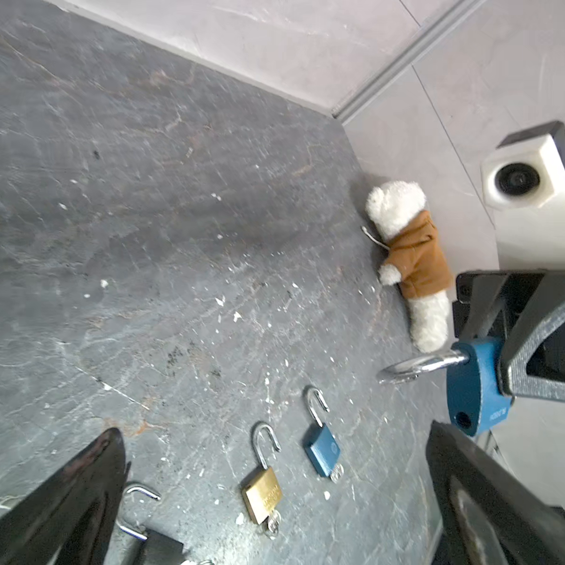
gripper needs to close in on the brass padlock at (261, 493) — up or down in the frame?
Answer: down
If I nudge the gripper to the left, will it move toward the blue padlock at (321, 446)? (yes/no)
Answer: no
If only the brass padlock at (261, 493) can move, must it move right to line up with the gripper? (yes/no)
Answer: yes
